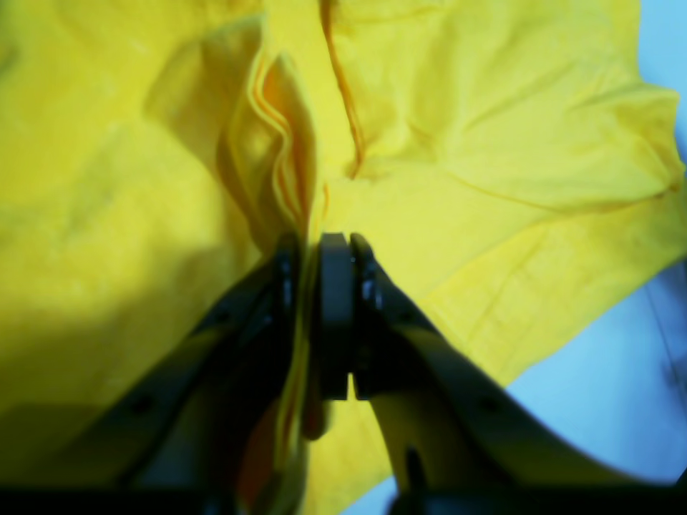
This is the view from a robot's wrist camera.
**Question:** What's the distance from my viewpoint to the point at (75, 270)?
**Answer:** The distance from the camera to the point at (75, 270) is 0.110 m.

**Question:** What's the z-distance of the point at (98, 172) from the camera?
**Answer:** The point at (98, 172) appears at a camera distance of 0.117 m.

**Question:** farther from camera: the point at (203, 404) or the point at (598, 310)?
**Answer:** Of the pair the point at (203, 404) and the point at (598, 310), the one farther out is the point at (598, 310).

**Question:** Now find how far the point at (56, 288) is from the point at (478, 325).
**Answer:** A string stretched from the point at (478, 325) to the point at (56, 288) would measure 0.160 m.

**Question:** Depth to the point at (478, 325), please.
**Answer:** The point at (478, 325) sits 0.176 m from the camera.

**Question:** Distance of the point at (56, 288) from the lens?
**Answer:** The point at (56, 288) sits 0.107 m from the camera.

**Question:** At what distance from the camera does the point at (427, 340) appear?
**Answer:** Relative to the camera, the point at (427, 340) sits at a depth of 0.077 m.

